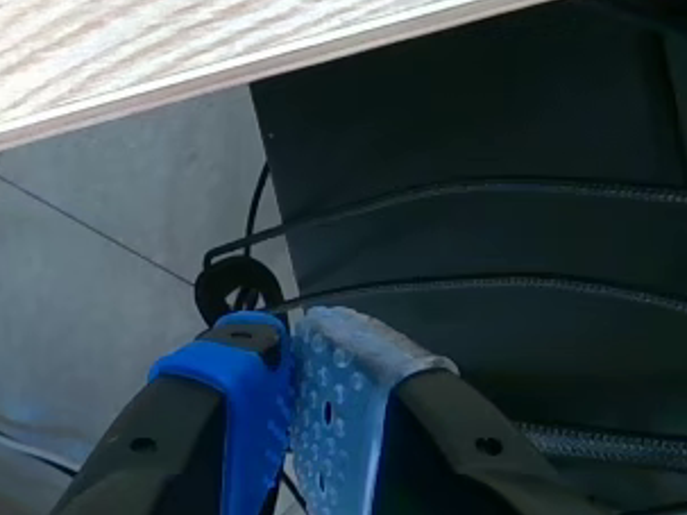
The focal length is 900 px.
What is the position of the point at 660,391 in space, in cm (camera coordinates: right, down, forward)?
(12.7, 5.5, 37.7)

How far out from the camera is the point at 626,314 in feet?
1.23

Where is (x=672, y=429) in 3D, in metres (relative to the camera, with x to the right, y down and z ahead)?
(0.132, 0.070, 0.377)

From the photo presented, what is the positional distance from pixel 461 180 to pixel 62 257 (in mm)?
581

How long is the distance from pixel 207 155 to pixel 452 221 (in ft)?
1.69

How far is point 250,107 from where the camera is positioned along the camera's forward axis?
852 millimetres

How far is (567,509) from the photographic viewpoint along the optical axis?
84mm

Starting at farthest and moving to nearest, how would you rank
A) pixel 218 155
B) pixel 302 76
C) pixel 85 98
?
pixel 218 155
pixel 302 76
pixel 85 98

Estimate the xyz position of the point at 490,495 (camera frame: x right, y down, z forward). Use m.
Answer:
(0.014, 0.023, 0.088)

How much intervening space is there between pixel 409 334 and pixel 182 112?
1.762ft

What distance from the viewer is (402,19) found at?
14.2cm

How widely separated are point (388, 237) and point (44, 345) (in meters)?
0.58

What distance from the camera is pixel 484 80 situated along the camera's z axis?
1.216 feet

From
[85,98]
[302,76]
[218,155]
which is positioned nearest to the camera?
[85,98]

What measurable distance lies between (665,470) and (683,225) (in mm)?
96

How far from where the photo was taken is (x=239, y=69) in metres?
0.14

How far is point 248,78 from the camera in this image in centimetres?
14.4

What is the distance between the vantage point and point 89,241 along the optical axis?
0.85 m

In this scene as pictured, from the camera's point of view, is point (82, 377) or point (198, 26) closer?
point (198, 26)

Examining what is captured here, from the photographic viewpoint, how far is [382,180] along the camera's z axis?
14.67 inches

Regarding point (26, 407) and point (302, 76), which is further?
point (26, 407)

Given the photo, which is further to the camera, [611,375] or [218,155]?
[218,155]

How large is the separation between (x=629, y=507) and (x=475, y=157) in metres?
0.15
